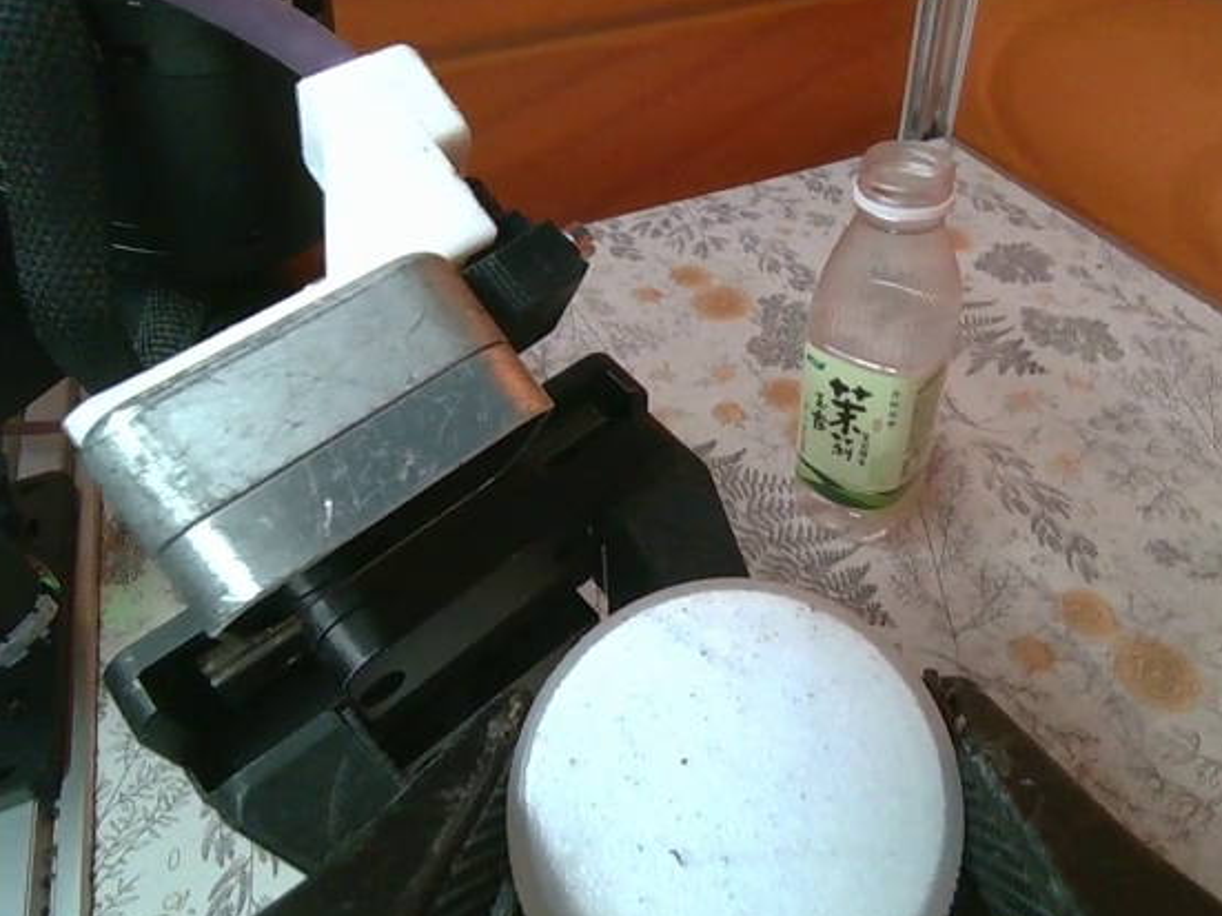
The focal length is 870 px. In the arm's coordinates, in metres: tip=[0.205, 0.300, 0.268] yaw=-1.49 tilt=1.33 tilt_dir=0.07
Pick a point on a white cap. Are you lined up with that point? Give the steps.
White cap: at (735, 775)
Spot straight below the gripper: (728, 727)
Offset right in the image ≈ 0.000 m
Offset up in the image ≈ -0.014 m
Image right, in the arm's axes = (cos(yaw), sin(yaw)) = (cos(-1.49), sin(-1.49)) = (0.081, -0.997)
Image up, in the arm's axes = (-sin(yaw), cos(yaw)) = (0.997, 0.081)
Move = offset right × image right + offset up × image up = 0.000 × (0.081, -0.997) + (-0.014) × (0.997, 0.081) = (-0.014, -0.001) m
Goal = tip + move = (0.205, 0.300) + (-0.014, -0.001) = (0.191, 0.299) m
Distance to move = √((-0.014)² + (-0.001)²) = 0.014 m
Lined up (within 0.02 m)? 0.014 < 0.02, so yes
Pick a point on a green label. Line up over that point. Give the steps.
Green label: at (866, 429)
Spot straight below the gripper: (728, 727)
Offset right in the image ≈ 0.068 m
Offset up in the image ≈ 0.247 m
Image right, in the arm's axes = (cos(yaw), sin(yaw)) = (cos(-1.49), sin(-1.49)) = (0.081, -0.997)
Image up, in the arm's axes = (-sin(yaw), cos(yaw)) = (0.997, 0.081)
Move = offset right × image right + offset up × image up = 0.068 × (0.081, -0.997) + 0.247 × (0.997, 0.081) = (0.252, -0.048) m
Goal = tip + move = (0.205, 0.300) + (0.252, -0.048) = (0.457, 0.252) m
Distance to move = √(0.252² + (-0.048)²) = 0.257 m
Lined up already (within 0.02 m)? 0.257 ≥ 0.02, so no
